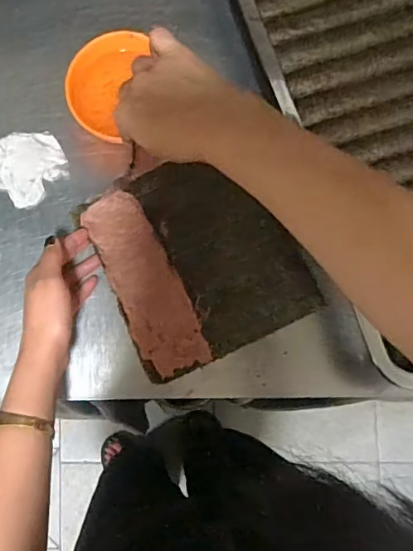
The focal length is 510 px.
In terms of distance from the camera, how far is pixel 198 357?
1.627ft

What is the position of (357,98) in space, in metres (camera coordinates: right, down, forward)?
(0.138, -0.167, 0.563)

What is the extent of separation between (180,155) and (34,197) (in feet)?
0.699

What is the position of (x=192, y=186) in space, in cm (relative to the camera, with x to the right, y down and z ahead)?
(-2.0, -8.7, 53.6)

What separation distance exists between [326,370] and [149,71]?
35.8 cm

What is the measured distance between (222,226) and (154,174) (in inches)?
3.40

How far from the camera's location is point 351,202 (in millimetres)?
312

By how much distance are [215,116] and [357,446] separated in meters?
1.138

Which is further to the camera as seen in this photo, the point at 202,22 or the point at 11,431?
the point at 202,22

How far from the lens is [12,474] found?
1.079 ft

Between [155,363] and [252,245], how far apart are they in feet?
0.508

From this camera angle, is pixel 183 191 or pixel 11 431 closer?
pixel 11 431

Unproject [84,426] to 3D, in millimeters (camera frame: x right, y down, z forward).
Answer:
(-314, 387, 1229)

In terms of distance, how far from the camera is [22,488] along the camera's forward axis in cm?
32.7

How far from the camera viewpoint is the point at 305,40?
562 millimetres

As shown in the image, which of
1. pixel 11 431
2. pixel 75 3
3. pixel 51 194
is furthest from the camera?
pixel 75 3

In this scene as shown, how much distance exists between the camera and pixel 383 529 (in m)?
1.046

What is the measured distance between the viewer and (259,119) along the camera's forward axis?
0.345 metres

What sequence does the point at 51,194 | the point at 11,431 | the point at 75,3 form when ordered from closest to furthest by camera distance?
the point at 11,431 < the point at 51,194 < the point at 75,3

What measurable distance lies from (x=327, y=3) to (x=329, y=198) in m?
0.339

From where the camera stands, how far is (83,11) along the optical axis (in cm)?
57.3

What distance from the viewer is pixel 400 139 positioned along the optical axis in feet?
1.820

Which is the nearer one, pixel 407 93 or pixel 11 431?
pixel 11 431
